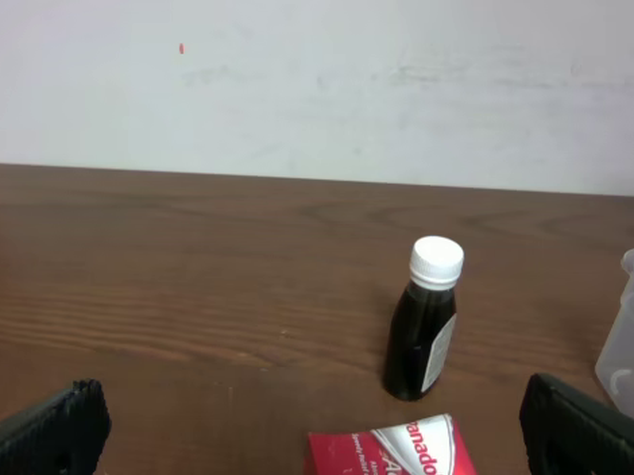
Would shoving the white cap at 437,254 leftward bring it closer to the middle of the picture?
Yes.
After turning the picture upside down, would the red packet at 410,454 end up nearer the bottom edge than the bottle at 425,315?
No.
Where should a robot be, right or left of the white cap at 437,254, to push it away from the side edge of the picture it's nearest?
Right.
